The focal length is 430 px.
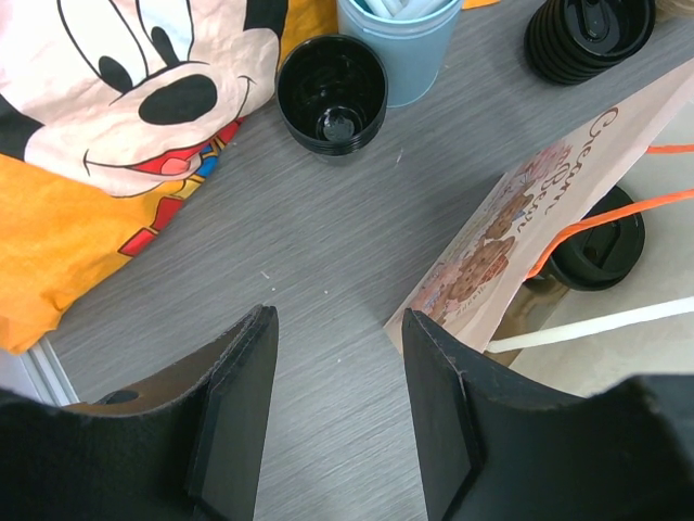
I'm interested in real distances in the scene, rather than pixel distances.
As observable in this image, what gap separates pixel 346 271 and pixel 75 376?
31.6 cm

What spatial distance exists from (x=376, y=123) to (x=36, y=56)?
0.785ft

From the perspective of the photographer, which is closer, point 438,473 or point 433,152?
point 438,473

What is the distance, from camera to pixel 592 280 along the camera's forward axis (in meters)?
0.33

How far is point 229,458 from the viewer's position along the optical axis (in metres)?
0.09

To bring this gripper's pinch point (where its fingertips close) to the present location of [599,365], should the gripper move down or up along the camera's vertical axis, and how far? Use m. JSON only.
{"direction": "down", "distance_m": 0.054}

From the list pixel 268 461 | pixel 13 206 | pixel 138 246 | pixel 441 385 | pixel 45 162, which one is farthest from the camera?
pixel 268 461

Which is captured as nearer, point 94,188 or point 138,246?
point 94,188

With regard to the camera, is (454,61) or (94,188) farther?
(454,61)

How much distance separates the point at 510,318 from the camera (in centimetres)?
40.7

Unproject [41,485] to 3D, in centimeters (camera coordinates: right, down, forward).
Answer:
(-2.8, 2.1, 3.9)

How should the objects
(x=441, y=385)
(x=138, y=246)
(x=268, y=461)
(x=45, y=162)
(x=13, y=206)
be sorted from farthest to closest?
(x=268, y=461), (x=138, y=246), (x=13, y=206), (x=45, y=162), (x=441, y=385)

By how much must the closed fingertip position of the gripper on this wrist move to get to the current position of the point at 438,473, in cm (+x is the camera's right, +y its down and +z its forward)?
(2.4, 2.9, -5.4)

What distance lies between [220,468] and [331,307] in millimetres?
370

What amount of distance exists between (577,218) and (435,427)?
0.14m

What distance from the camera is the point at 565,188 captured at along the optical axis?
23.1 cm

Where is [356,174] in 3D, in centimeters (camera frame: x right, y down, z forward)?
(0.9, -9.4, 45.4)

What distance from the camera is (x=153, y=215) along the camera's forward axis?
39.6 centimetres

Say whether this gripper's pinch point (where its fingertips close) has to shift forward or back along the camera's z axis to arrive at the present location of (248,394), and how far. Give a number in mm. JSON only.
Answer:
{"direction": "back", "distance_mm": 45}

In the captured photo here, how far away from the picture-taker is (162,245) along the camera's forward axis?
458 mm

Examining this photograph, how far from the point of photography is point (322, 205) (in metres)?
0.46

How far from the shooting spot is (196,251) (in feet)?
1.50

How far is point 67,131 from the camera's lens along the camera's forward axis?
1.064 ft

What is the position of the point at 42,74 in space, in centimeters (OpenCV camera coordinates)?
(-20.9, -12.9, 28.9)

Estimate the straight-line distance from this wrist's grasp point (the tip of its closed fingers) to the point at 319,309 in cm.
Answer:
30.5

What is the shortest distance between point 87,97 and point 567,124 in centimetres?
44.9

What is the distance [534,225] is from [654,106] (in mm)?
77
